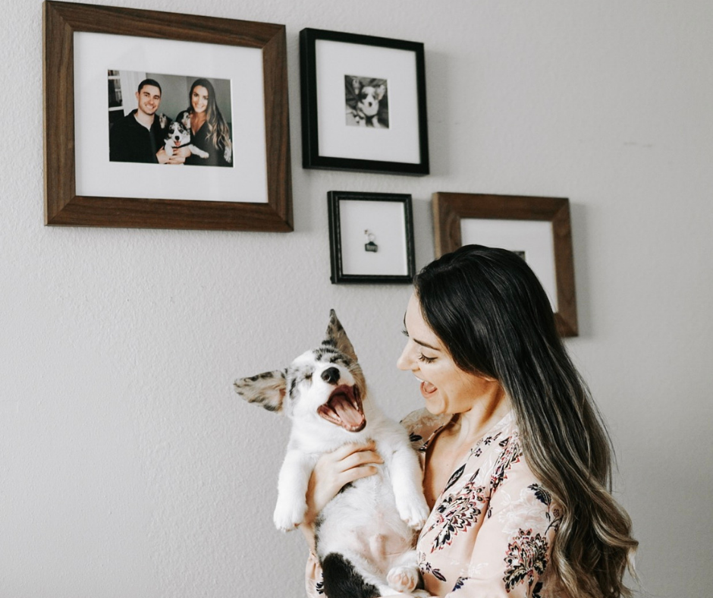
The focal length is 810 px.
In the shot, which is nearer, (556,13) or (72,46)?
(72,46)

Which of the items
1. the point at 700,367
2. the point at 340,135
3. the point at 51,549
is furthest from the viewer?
the point at 700,367

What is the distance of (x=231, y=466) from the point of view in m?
1.80

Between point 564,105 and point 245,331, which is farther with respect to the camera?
point 564,105

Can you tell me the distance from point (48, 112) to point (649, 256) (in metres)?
1.62

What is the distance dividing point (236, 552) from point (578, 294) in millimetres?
1122

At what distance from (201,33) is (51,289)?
0.66 m

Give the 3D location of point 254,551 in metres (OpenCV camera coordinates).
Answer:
(-0.23, 0.56, 1.80)

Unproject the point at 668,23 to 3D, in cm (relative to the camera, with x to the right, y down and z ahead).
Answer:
(91, -81, 236)

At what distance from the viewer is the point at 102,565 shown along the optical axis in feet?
5.49

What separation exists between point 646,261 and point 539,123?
1.64 ft

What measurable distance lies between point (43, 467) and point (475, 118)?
1.35m

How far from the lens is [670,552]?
2201mm

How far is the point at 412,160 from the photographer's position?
2.01m

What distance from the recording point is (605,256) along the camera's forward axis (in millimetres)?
2244

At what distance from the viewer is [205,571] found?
1.75 meters

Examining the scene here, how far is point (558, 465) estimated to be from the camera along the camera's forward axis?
125 centimetres

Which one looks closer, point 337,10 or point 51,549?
point 51,549

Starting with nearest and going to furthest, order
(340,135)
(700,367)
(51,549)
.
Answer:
(51,549) → (340,135) → (700,367)

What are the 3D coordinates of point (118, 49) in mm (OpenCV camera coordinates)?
(-517, -541, 1749)

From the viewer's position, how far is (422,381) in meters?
1.53

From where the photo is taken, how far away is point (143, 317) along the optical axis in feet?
5.75

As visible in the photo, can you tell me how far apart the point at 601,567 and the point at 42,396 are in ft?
3.70
